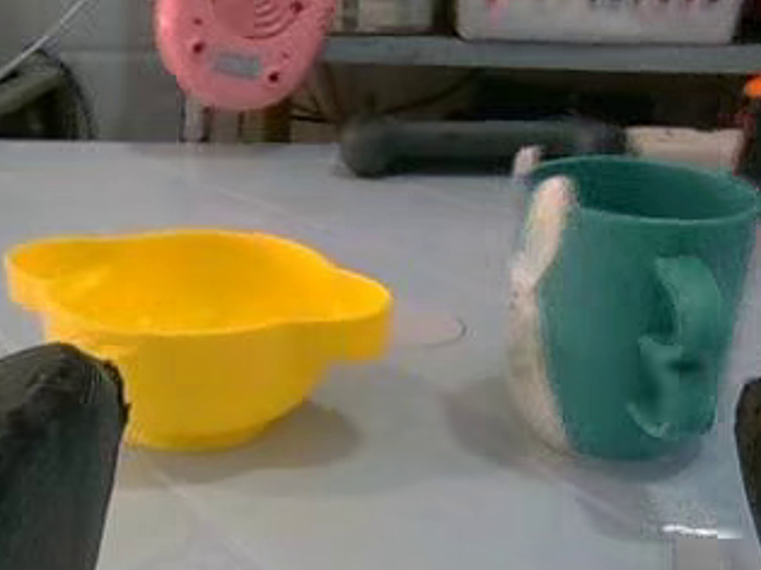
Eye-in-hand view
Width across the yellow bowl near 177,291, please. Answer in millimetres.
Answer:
Something like 114 millimetres.
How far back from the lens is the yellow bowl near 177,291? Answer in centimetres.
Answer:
About 39.3 centimetres.
